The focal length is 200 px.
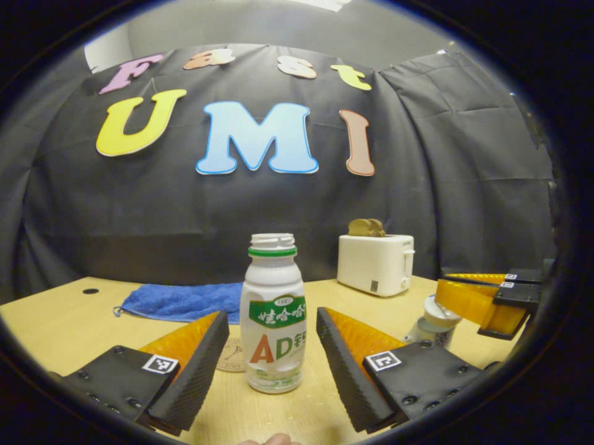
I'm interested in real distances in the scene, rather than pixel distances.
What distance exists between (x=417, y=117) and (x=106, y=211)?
1467mm

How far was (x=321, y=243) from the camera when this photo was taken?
64.6 centimetres

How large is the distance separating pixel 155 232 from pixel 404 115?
1282 mm

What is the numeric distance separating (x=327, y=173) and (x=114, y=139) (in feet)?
2.53

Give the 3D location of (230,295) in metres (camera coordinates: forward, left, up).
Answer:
(0.421, 0.151, -0.193)

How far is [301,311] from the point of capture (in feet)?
0.47

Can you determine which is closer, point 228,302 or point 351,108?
point 228,302

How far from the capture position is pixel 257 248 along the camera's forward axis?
15.0 cm

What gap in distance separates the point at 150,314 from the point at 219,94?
77.7 cm

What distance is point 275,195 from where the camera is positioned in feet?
1.93

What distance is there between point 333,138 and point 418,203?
1.632 ft

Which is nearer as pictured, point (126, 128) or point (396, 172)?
point (126, 128)

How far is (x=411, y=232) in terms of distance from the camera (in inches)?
30.47

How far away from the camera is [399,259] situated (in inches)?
17.99

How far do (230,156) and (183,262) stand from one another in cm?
38.8

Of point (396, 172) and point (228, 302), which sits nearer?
point (228, 302)

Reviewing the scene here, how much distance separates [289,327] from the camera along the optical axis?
5.27 inches

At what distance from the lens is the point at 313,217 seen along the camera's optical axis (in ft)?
2.07

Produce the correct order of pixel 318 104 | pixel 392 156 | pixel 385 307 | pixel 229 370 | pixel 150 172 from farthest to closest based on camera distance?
pixel 392 156, pixel 318 104, pixel 150 172, pixel 385 307, pixel 229 370

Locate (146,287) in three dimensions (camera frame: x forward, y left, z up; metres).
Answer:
(0.374, 0.375, -0.190)

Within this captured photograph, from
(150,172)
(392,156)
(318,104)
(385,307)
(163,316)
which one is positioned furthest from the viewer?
(392,156)

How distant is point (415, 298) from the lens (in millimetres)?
419

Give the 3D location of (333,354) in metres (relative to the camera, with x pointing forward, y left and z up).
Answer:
(0.087, -0.024, -0.083)
